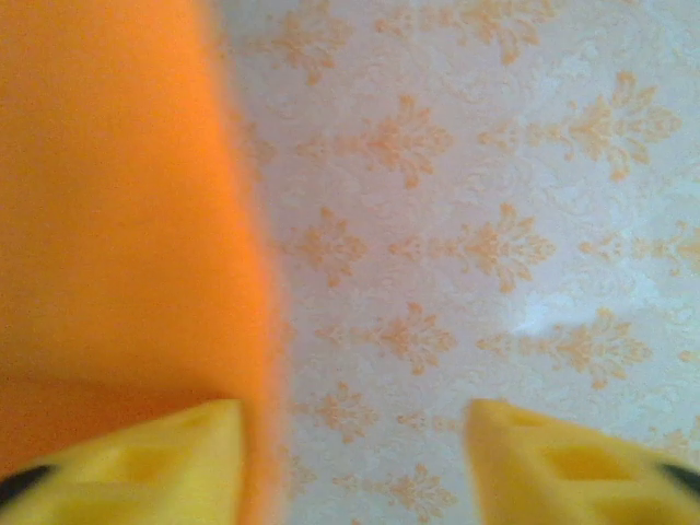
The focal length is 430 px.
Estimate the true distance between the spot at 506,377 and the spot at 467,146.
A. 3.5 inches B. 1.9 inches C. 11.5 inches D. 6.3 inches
D.

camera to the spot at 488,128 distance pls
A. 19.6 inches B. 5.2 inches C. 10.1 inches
C.

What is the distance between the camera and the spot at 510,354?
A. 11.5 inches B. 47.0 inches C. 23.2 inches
A.

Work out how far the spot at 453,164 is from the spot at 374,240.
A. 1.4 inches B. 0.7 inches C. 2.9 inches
C.

